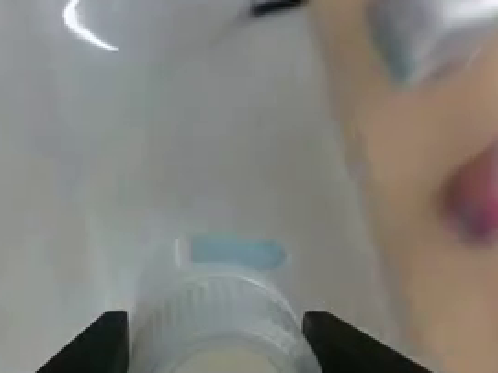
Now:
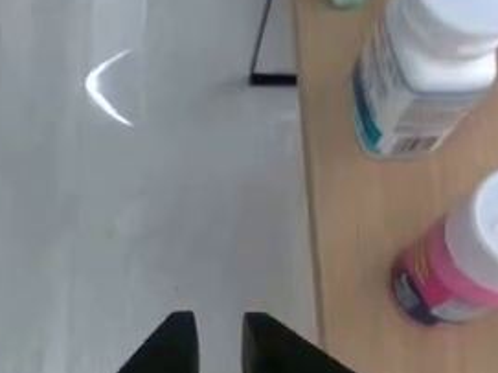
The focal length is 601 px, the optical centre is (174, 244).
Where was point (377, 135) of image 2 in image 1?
[408, 70]
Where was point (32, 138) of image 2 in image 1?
[57, 123]
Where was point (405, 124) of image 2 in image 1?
[435, 55]
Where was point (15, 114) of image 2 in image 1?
[34, 103]
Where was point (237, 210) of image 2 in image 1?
[271, 148]
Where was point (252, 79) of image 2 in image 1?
[254, 10]
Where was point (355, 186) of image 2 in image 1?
[396, 120]
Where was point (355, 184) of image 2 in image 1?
[396, 119]
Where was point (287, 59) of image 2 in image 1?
out of view
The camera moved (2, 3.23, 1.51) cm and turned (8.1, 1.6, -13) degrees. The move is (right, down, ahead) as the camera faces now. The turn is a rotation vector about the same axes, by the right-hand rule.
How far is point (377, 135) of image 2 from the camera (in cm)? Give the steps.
In image 1: (408, 70)
Lens distortion: small
Corrected for the turn = (408, 70) rotated by (-8.1, -1.6, 13) degrees = (406, 212)
Parallax in y = 212 - 135 = 77 px
Pixels from centre = 212 - 244 = -32 px
Depth = (focal length · move down - pixels from centre · move ahead) / parallax = (601 · 3.23 - (-32) · 1.51) / 77 = (1941.23 - (-48.32)) / 77 = 1989.55 / 77 = 25.8 cm
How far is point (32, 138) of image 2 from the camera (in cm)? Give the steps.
In image 1: (57, 123)
Lens distortion: small
Corrected for the turn = (57, 123) rotated by (-8.1, -1.6, 13) degrees = (63, 184)
Parallax in y = 184 - 138 = 46 px
Pixels from centre = 184 - 244 = -60 px
Depth = (focal length · move down - pixels from centre · move ahead) / parallax = (601 · 3.23 - (-60) · 1.51) / 46 = (1941.23 - (-90.6)) / 46 = 2031.83 / 46 = 44.2 cm
